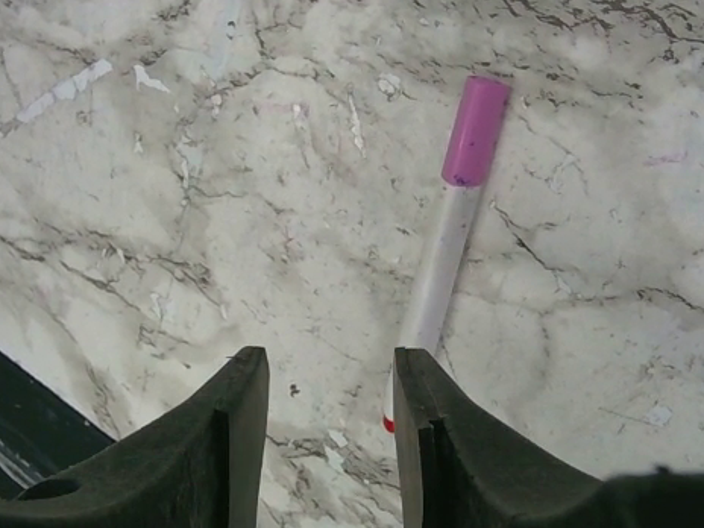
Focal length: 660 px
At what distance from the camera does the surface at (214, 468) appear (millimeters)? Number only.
92
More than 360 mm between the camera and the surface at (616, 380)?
No.
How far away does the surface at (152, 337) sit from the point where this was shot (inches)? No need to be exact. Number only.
11
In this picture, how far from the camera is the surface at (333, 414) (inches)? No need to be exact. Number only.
10
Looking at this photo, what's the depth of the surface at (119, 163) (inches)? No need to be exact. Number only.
10
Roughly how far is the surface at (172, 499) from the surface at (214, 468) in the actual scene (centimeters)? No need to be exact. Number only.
2
